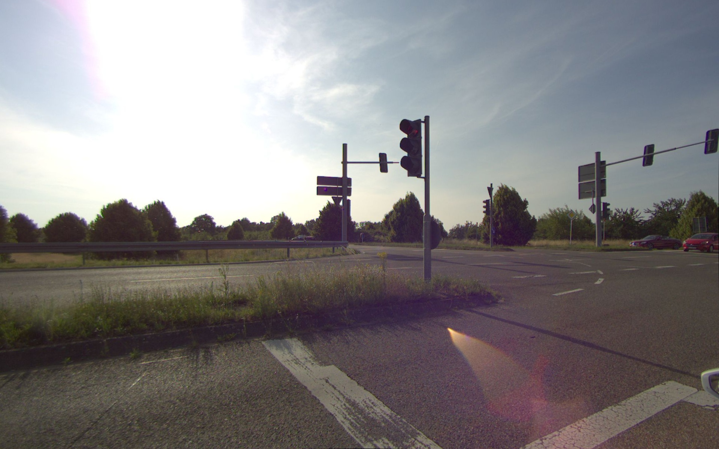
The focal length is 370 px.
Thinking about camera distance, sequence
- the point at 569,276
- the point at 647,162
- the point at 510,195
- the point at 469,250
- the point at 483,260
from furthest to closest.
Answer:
the point at 510,195 → the point at 647,162 → the point at 469,250 → the point at 483,260 → the point at 569,276

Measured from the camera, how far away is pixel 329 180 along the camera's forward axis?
2604 centimetres

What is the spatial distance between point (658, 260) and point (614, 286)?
11.0 metres

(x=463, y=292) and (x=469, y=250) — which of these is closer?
(x=463, y=292)

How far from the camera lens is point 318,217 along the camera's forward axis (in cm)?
6540

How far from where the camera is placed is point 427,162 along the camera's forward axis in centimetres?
778

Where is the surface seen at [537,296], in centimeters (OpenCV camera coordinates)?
(376, 142, 789)

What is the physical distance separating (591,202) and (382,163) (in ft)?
56.0

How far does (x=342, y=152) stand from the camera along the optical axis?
85.2ft

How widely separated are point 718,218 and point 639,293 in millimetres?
60696

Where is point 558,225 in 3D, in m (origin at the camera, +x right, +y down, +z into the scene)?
(33.05, -0.32, 62.16)

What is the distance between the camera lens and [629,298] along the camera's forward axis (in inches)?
310

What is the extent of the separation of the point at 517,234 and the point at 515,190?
546 centimetres

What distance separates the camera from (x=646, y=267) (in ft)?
46.9

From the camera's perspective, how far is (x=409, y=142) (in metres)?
7.60

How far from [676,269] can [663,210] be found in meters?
67.0

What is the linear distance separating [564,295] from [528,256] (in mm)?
11259

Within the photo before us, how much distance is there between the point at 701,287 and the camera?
961 cm

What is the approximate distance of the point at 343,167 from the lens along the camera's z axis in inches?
1020

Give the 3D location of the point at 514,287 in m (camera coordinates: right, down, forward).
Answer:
(3.69, 1.42, 8.92)

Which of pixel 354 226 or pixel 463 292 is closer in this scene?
pixel 463 292

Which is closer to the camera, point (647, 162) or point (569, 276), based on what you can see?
point (569, 276)

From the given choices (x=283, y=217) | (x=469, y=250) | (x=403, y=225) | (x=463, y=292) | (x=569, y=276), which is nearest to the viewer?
(x=463, y=292)
